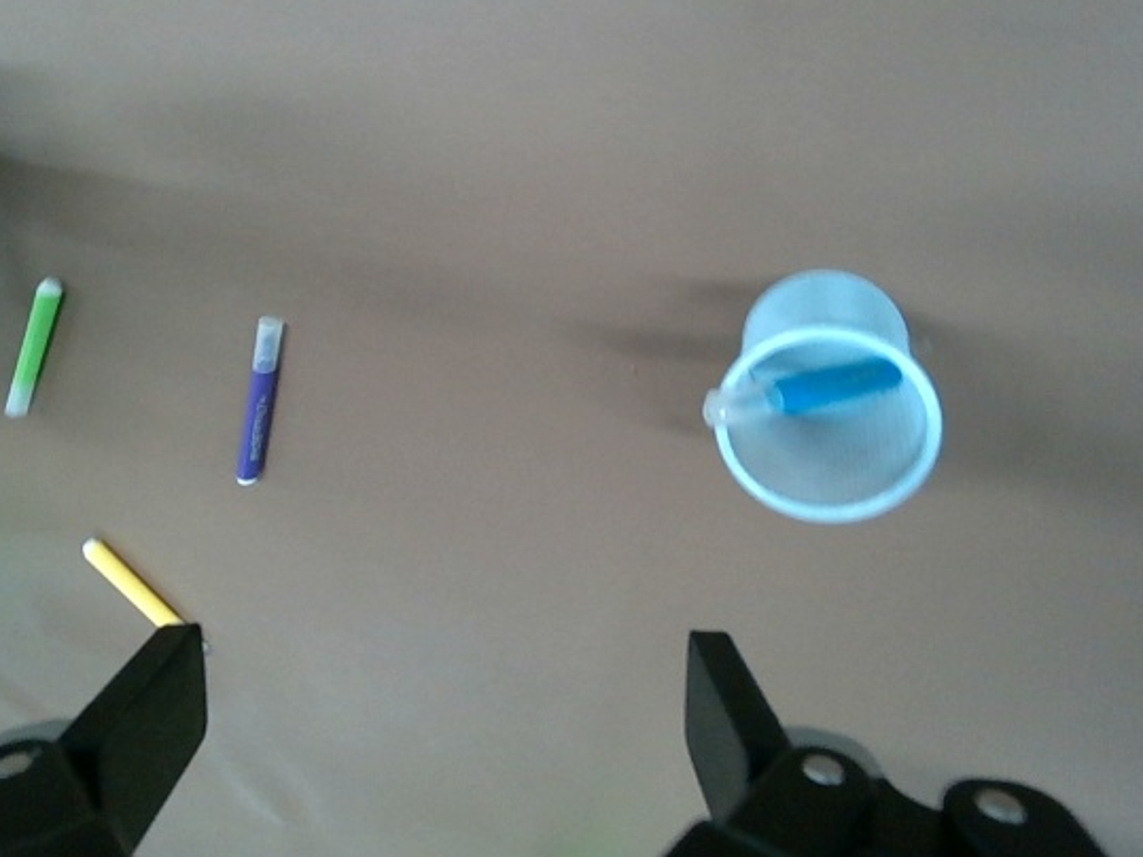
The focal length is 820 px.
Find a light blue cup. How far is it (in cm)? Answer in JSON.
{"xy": [845, 463], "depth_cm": 38.9}
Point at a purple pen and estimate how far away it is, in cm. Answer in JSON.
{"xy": [270, 327], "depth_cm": 53.8}
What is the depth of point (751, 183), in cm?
41.0
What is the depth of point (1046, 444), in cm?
40.6
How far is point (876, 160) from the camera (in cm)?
38.8
